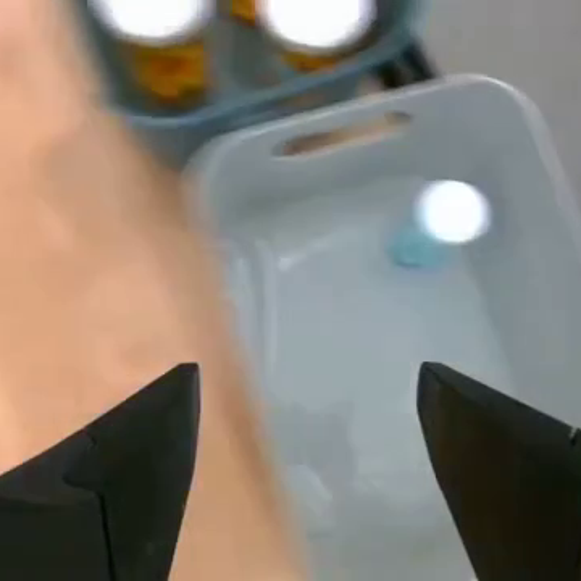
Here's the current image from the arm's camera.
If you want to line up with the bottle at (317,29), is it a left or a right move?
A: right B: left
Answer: A
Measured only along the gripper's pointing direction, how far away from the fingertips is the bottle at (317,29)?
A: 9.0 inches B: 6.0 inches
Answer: B
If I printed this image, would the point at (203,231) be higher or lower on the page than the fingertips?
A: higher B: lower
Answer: A
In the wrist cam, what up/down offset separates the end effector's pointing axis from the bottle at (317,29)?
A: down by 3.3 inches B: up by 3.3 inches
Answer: B
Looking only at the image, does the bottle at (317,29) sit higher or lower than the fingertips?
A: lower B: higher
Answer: B
